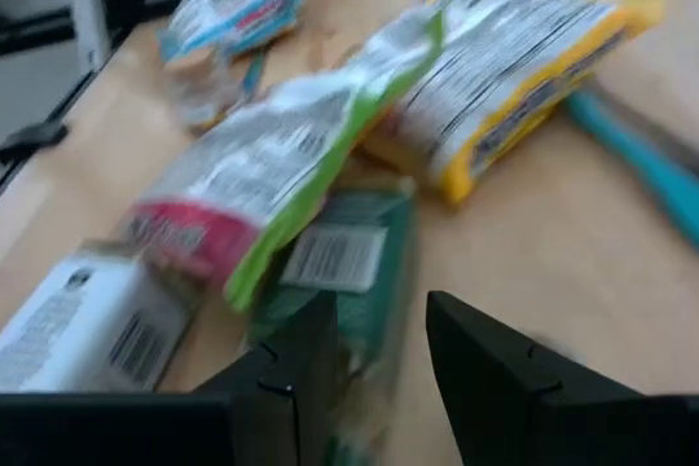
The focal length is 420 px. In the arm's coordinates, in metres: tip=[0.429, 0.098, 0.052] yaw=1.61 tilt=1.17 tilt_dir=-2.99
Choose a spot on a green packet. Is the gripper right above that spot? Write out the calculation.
Green packet: at (344, 264)
Spot straight below the gripper: (388, 330)
Gap right in the image ≈ -0.011 m
Gap up in the image ≈ 0.021 m
Image right, in the arm's axes = (cos(yaw), sin(yaw)) = (cos(1.61), sin(1.61)) = (-0.039, 0.999)
Image up, in the arm's axes = (-sin(yaw), cos(yaw)) = (-0.999, -0.039)
Move = gap right * image right + gap up * image up = -0.011 * (-0.039, 0.999) + 0.021 * (-0.999, -0.039) = (-0.021, -0.012) m
Target = tip + move = (0.429, 0.098) + (-0.021, -0.012) = (0.408, 0.086) m
Length of the move = sqrt((-0.021)^2 + (-0.012)^2) = 0.024 m
Lined up (within 0.02 m)? 0.024 >= 0.02, so no
